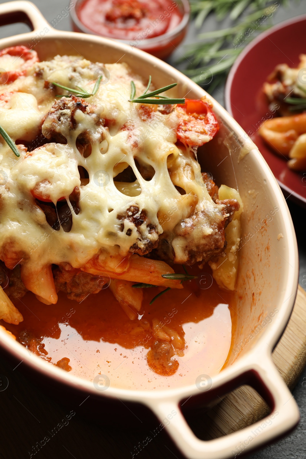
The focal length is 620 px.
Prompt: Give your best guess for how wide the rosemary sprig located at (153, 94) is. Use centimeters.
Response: 1.3 cm

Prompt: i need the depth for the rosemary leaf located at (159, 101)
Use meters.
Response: 0.296 m

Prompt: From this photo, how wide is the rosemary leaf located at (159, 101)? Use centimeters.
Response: 0.3 cm

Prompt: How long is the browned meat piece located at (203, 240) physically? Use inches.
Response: 1.5 in

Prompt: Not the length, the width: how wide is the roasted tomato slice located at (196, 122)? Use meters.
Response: 0.023 m

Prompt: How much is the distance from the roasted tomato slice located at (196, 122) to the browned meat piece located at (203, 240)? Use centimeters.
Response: 6.2 cm

